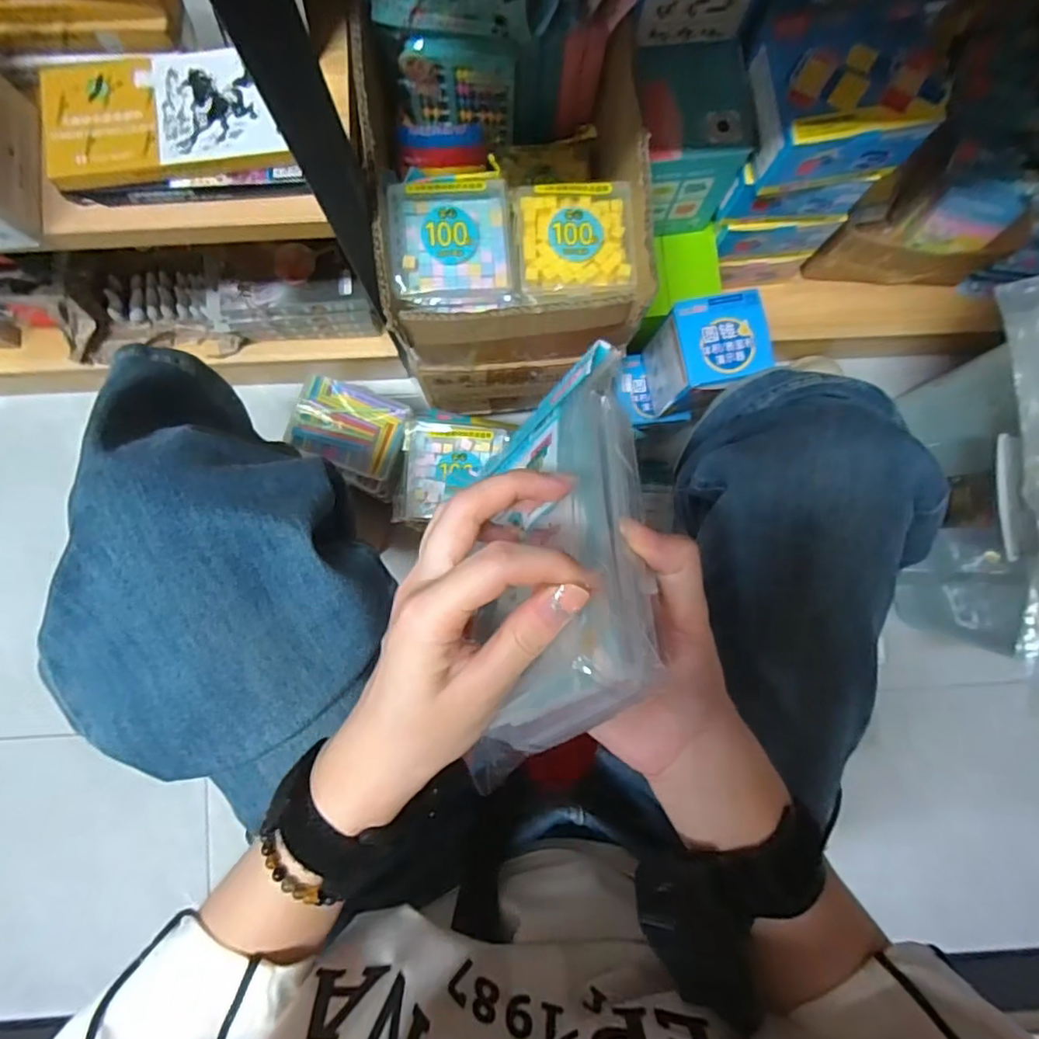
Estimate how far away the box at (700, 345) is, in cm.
60.8
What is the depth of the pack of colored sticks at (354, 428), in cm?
62.1
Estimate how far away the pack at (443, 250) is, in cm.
47.2
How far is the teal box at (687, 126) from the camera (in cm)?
54.9
